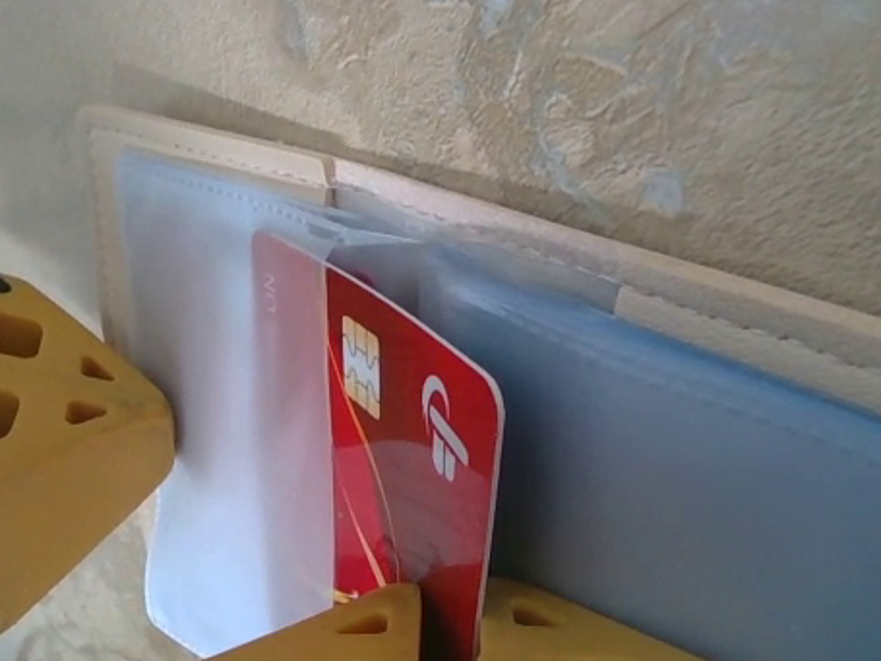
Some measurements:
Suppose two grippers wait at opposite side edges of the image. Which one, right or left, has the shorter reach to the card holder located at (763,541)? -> right
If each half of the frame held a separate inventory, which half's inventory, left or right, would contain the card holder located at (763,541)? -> right
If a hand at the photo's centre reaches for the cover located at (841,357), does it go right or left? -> right
